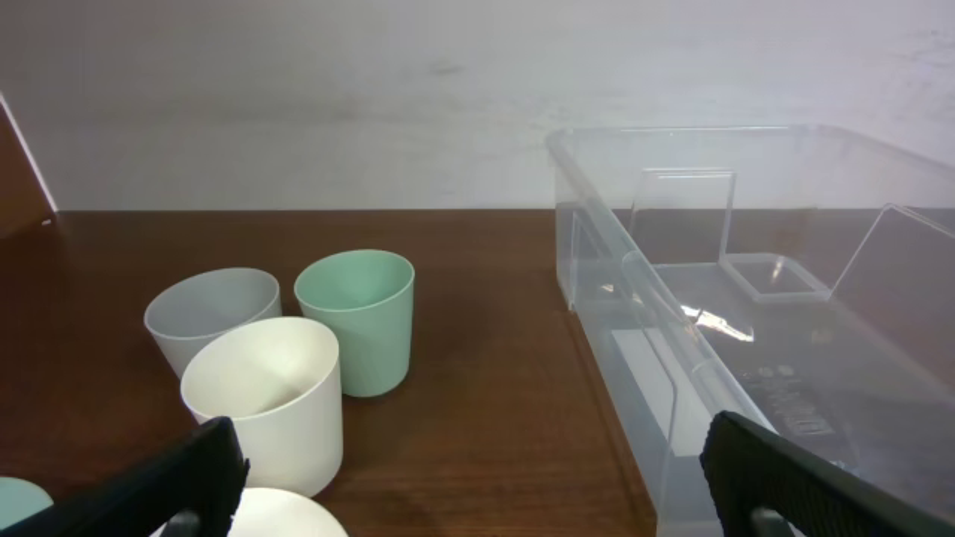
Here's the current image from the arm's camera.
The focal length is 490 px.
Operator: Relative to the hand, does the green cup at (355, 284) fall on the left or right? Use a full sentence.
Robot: For alignment with the green cup, the direction of travel is left.
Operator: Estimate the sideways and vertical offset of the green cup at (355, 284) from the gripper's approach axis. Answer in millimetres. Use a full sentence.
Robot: It's 89 mm to the left and 93 mm down in the gripper's frame.
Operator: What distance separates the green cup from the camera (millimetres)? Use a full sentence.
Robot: Relative to the camera, the green cup sits at a depth of 354 mm.
